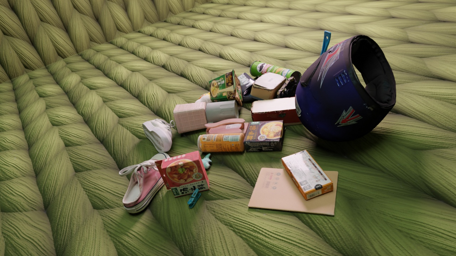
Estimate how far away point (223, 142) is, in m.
1.006
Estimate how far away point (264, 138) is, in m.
1.004
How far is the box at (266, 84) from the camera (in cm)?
120.7
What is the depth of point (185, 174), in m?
0.878
